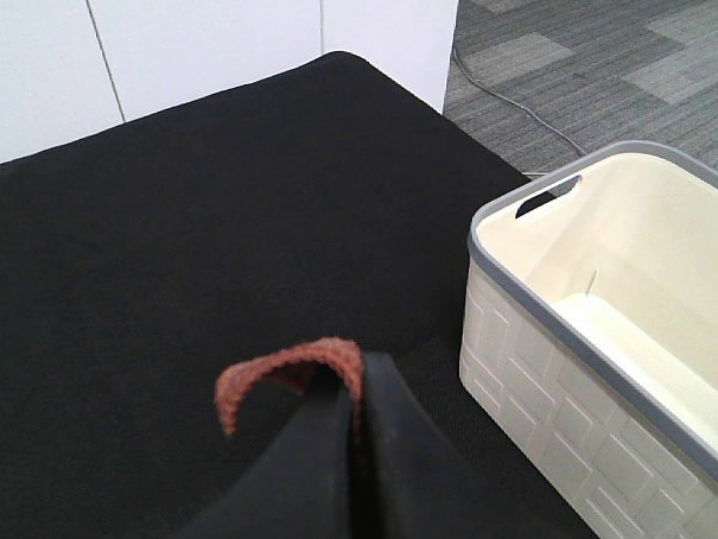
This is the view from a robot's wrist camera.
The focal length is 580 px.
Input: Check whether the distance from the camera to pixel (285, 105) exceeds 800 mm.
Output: Yes
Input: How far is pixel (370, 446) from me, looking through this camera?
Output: Looking through the camera, pixel (370, 446) is about 9.3 cm away.
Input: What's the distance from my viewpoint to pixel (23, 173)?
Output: Along the camera's viewing axis, pixel (23, 173) is 83.3 cm out.
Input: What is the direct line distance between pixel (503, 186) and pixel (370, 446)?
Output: Between pixel (503, 186) and pixel (370, 446), the distance is 77.1 cm.
